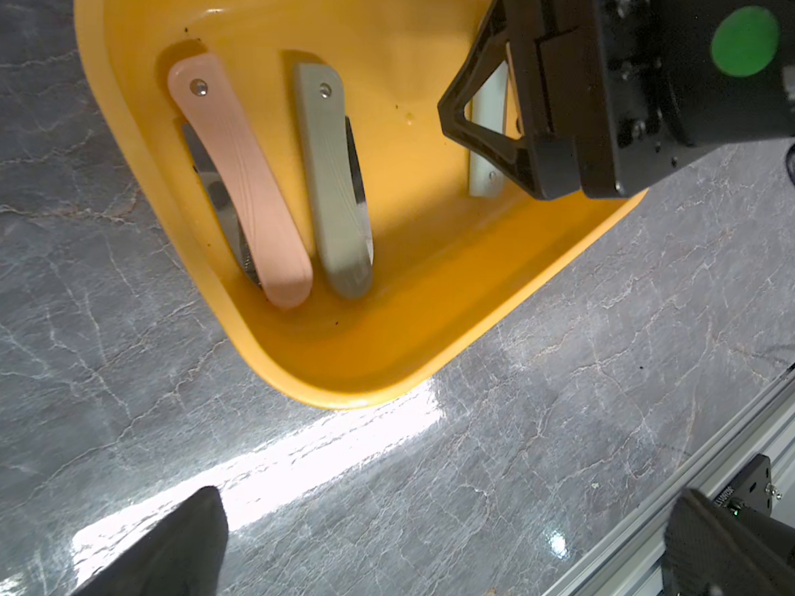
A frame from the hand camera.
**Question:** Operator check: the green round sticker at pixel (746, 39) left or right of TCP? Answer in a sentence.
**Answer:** To center on the green round sticker at pixel (746, 39), the arm must translate right.

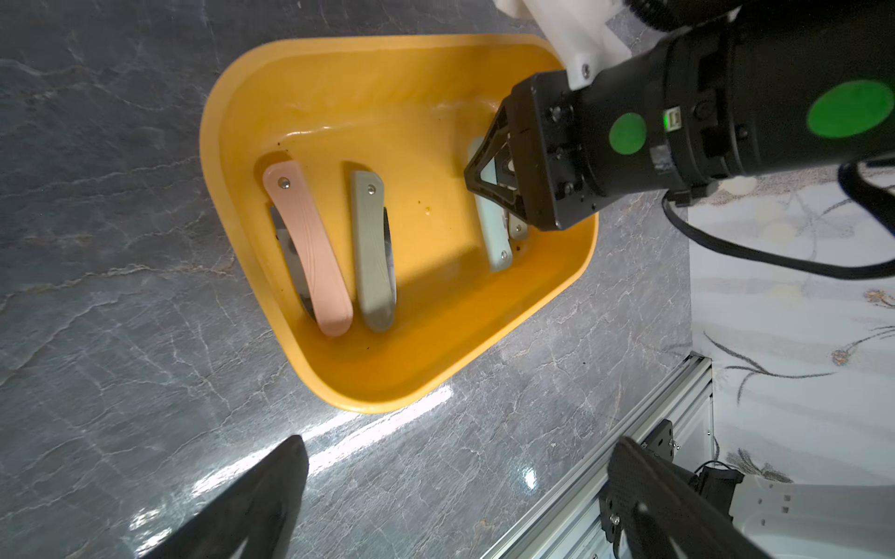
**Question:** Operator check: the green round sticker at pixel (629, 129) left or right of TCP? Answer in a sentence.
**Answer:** To center on the green round sticker at pixel (629, 129), the arm must translate right.

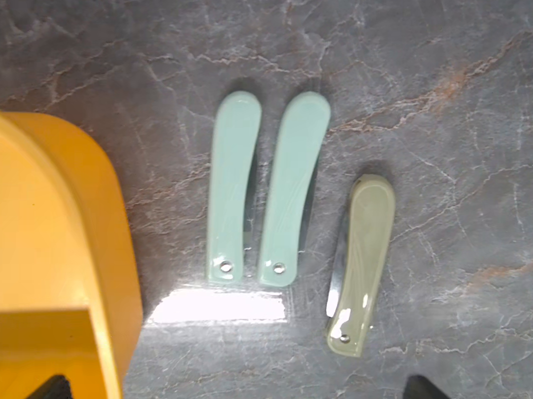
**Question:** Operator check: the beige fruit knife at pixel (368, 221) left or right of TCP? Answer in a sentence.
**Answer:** To center on the beige fruit knife at pixel (368, 221), the arm must translate right.

